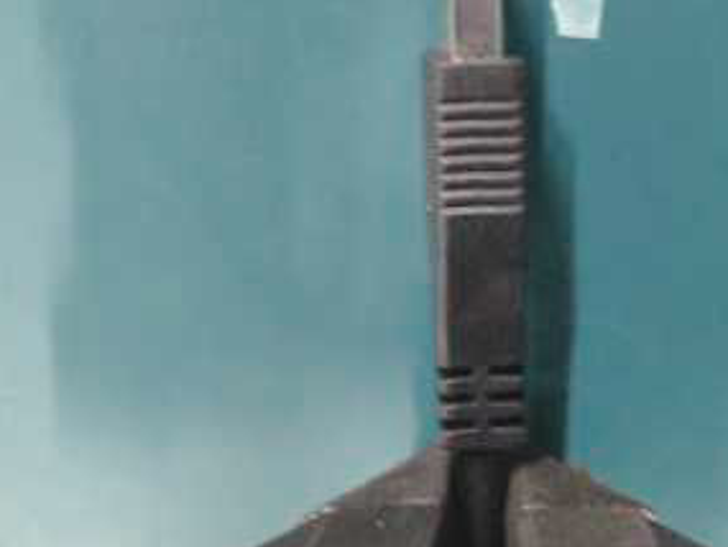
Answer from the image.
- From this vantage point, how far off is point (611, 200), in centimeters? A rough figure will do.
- ~14 centimeters.
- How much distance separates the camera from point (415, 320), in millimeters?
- ~151 millimeters.
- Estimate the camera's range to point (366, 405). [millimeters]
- ~153 millimeters.
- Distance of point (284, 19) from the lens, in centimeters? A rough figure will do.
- ~14 centimeters.
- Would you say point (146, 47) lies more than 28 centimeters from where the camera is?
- No.
